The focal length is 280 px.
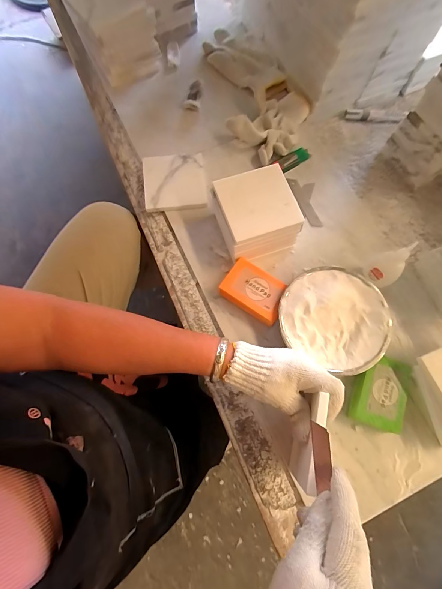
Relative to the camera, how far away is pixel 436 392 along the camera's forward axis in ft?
1.08

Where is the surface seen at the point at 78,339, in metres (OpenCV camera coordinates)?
(-0.144, 0.049, 0.291)

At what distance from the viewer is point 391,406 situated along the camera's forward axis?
344mm

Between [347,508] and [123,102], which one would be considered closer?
[347,508]

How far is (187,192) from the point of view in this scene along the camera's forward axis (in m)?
0.49

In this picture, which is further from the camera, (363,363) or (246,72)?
(246,72)

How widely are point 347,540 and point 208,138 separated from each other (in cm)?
59.2

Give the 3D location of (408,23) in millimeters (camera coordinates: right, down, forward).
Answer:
(284, -402, 464)

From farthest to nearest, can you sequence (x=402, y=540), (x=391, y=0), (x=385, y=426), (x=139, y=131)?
(x=402, y=540) → (x=139, y=131) → (x=391, y=0) → (x=385, y=426)

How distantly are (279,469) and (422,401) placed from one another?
0.21 metres

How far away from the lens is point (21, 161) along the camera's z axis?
1681mm

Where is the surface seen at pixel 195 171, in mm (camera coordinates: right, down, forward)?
(-41, -204, 510)

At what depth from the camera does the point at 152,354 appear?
304 mm

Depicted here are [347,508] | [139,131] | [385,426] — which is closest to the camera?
[347,508]

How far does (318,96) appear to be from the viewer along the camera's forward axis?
519 mm

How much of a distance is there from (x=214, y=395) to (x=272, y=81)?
1.885 feet

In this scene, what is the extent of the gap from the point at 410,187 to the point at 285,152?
22.6cm

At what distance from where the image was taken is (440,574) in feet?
3.01

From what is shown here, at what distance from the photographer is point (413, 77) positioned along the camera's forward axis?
1.841 ft

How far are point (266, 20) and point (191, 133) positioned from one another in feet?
0.85

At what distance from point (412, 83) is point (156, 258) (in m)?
0.58

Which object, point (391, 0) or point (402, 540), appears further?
point (402, 540)

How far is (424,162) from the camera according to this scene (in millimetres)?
472
